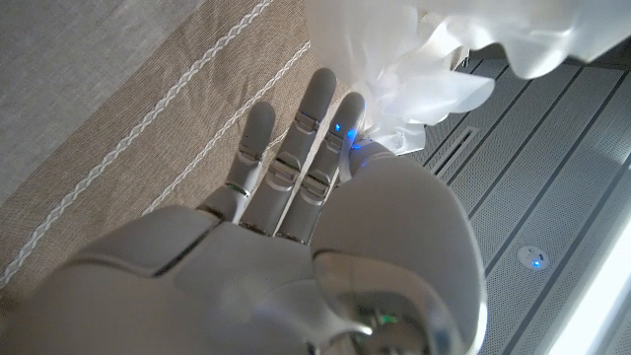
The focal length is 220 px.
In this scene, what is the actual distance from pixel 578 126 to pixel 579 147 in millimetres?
151

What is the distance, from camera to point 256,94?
47.9 centimetres

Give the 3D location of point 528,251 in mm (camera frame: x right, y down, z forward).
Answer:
(1062, 312, 1111)

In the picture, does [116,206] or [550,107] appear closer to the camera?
[116,206]

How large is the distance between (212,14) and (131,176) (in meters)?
0.309

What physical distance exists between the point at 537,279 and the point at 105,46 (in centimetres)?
165.1

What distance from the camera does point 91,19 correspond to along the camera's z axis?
0.307 metres

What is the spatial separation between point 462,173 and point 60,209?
1752 millimetres

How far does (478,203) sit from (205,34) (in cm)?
152.0

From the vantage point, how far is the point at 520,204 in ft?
4.036

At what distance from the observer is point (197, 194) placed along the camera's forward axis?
0.506m

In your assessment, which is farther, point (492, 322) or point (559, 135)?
point (559, 135)

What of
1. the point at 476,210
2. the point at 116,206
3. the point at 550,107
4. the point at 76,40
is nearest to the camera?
the point at 76,40

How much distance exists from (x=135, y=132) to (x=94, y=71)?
9.4cm

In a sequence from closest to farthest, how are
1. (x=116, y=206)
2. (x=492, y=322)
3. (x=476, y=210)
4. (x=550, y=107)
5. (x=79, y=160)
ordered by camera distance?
(x=79, y=160), (x=116, y=206), (x=492, y=322), (x=476, y=210), (x=550, y=107)

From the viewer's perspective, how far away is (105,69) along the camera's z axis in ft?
1.102

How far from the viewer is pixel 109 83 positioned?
34.4cm

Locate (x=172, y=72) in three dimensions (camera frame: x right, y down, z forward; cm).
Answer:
(-25.9, -18.3, 38.4)

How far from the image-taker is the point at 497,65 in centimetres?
176.2

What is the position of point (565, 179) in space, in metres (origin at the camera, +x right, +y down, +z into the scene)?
(1.360, -0.027, 1.212)

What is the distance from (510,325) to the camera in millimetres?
1000

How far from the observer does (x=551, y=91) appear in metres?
1.496

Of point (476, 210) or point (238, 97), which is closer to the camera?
point (238, 97)
